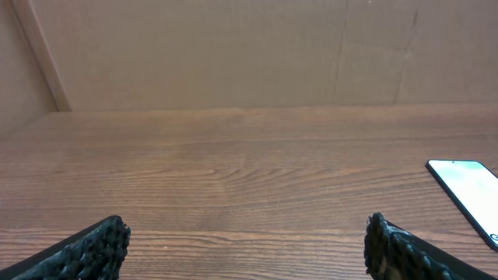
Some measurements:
Relative to the hand, does the phone fall on the left or right? -> right
Is the phone beyond where the jaws end up after a 13 centimetres advance along their pointing direction? Write 1 for yes and 0 for no. -> 1
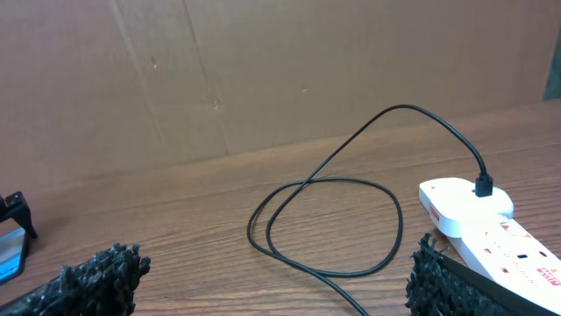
Relative to the hand, does the power strip fall on the left or right? -> right
Is the power strip beyond where the jaws end up after a 20 centimetres advance along their pointing direction? Write 1 for yes and 0 for no. -> 0
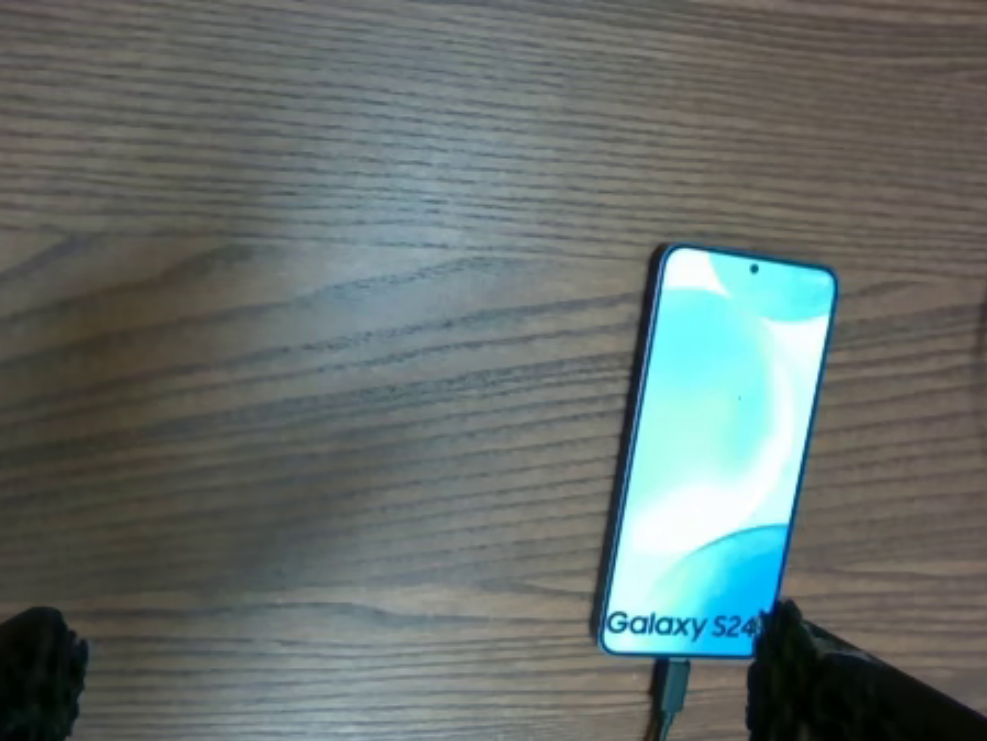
Relative to the hand, does the phone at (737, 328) fall on the left or right? -> right
Is the phone beyond where the jaws end up after a 10 centimetres advance along their pointing direction? Write 1 for yes and 0 for no. -> 1
